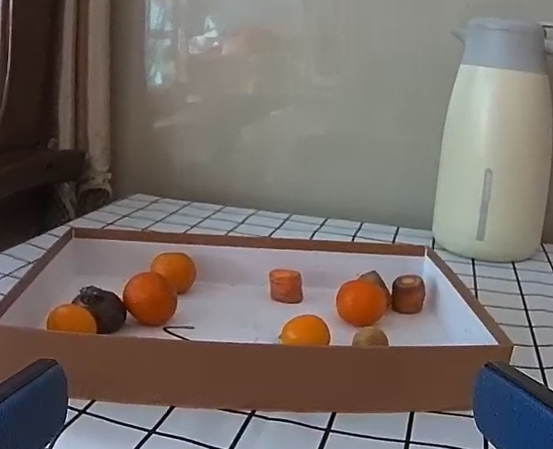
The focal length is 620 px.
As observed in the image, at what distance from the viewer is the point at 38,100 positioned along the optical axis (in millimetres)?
817

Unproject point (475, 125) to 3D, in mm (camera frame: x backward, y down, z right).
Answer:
(-646, -108, 217)

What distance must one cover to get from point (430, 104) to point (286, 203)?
0.793 feet

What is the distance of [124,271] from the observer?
21.66 inches

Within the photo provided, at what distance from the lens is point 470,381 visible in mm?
363

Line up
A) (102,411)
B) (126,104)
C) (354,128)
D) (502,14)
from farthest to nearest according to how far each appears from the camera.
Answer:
(126,104) > (354,128) > (502,14) > (102,411)

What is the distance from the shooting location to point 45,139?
86.7cm

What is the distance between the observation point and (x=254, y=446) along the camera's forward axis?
12.96 inches

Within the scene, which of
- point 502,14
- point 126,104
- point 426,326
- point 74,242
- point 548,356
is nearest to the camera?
point 548,356

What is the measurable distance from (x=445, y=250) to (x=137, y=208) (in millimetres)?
399

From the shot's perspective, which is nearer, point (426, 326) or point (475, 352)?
point (475, 352)

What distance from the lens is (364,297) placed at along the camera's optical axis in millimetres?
479

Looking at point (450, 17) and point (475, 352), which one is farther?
point (450, 17)

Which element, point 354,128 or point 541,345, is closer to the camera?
point 541,345

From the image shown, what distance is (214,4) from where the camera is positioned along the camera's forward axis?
0.832 m

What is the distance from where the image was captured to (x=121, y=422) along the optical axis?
0.341 meters

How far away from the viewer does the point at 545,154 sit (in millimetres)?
649

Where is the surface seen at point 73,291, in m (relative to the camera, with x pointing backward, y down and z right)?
(-0.510, 0.058, -0.173)

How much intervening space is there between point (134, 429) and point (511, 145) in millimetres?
492

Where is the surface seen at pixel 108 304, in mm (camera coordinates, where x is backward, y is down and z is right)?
(-442, 59, -123)

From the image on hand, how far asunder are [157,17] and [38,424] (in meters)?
0.829

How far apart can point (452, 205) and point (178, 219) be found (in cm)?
33.5

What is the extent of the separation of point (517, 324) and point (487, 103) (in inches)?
10.07
